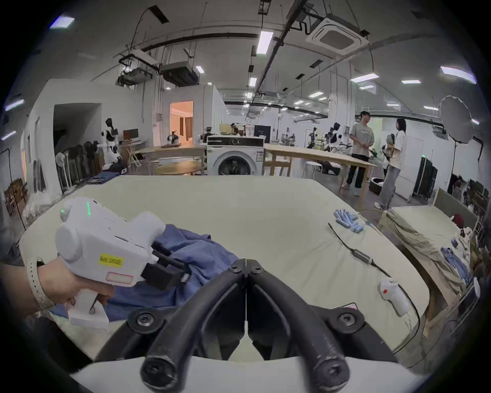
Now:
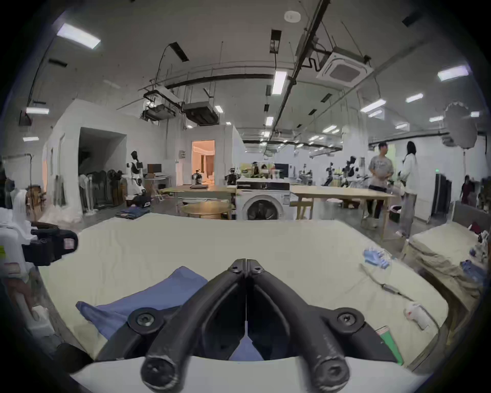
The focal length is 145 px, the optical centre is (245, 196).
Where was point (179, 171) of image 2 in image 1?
[157, 134]
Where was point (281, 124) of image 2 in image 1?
[265, 86]
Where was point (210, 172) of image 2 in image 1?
[189, 134]
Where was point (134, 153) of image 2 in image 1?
[109, 120]
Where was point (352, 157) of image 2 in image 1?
[336, 124]
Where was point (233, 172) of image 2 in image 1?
[209, 131]
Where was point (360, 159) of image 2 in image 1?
[345, 127]
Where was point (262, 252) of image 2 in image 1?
[221, 203]
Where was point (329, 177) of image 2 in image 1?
[311, 142]
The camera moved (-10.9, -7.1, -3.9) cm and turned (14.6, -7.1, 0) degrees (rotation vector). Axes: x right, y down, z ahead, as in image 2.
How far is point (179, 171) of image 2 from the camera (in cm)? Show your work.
In image 1: (157, 134)
Lens distortion: too large to triangulate
Depth by eye ≈ 602.6 cm
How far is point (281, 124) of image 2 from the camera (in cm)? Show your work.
In image 1: (265, 86)
Lens distortion: too large to triangulate
Depth by eye ≈ 767.9 cm
